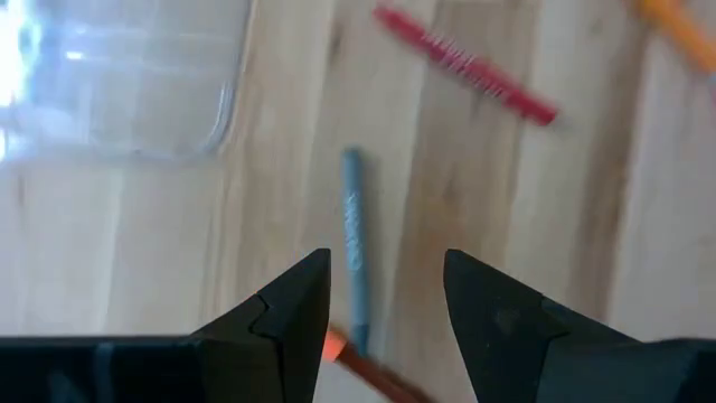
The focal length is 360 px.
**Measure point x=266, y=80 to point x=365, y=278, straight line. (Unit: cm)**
9.9 centimeters

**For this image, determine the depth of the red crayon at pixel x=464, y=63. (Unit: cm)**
15.1 centimeters

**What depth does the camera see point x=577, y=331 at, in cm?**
6.1 centimeters

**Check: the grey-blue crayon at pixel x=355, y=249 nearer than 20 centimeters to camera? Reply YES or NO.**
YES

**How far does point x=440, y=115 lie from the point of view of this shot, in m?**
0.155 meters

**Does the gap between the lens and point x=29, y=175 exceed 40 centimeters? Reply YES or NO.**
NO

